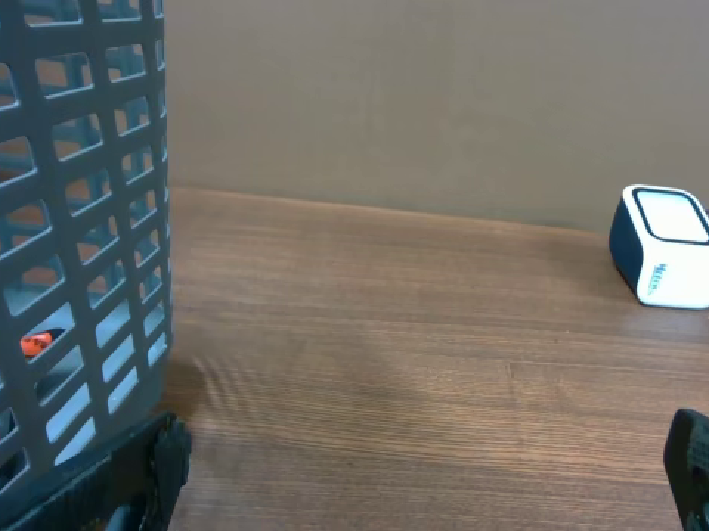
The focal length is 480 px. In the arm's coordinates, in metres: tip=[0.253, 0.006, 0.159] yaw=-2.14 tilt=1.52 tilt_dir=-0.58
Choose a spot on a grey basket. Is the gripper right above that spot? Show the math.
Grey basket: pixel (61, 120)
Spot straight below the gripper: below the image
Error right in the image ~ -0.132 m
Error up in the image ~ 0.106 m
Image right, in the arm's axes = (cos(yaw), sin(yaw)) = (cos(-2.14), sin(-2.14)) = (-0.539, -0.842)
Image up, in the arm's axes = (-sin(yaw), cos(yaw)) = (0.842, -0.539)
Move = error right * image right + error up * image up = -0.132 * (-0.539, -0.842) + 0.106 * (0.842, -0.539) = (0.160, 0.054) m
New position = tip + move = (0.253, 0.006) + (0.160, 0.054) = (0.413, 0.060) m
Length of the move = sqrt(0.160**2 + 0.054**2) = 0.169 m
Lined up (within 0.02 m)? 0.169 >= 0.02, so no
